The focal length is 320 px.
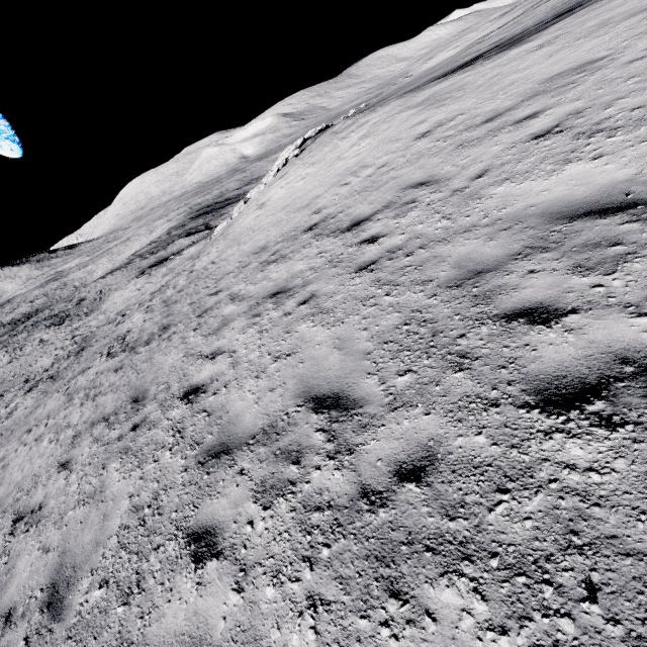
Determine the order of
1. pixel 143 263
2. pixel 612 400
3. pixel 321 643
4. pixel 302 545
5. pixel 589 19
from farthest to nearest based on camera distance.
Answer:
pixel 143 263 > pixel 589 19 > pixel 302 545 > pixel 612 400 > pixel 321 643

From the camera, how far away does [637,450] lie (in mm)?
2086

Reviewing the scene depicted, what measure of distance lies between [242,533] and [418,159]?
9.06m

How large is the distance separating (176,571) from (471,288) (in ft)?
14.9

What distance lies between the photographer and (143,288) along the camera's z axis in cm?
2945

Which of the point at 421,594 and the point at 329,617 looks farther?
the point at 329,617

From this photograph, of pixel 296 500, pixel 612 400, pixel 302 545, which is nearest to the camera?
pixel 612 400

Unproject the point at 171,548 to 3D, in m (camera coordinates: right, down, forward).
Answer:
(-1.65, 2.44, 3.51)

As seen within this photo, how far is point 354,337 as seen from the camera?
4.59 metres

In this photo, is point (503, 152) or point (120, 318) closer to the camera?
point (503, 152)

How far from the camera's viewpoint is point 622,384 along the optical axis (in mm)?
2412

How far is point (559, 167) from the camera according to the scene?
510 centimetres

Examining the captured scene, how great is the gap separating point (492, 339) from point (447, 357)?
1.58 feet

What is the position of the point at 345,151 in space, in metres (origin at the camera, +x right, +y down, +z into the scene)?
(0.88, -6.95, 13.04)

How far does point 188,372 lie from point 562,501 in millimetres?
6676

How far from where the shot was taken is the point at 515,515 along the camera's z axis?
2146mm

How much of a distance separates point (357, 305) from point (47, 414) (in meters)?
13.3

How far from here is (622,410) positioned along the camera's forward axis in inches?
90.0

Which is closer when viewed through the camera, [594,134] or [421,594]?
[421,594]

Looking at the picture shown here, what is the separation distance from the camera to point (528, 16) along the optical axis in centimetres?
1995

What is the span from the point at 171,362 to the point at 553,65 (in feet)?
39.5

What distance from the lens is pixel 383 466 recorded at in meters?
2.89

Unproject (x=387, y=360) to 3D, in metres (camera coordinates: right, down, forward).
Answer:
(0.77, 0.44, 3.88)
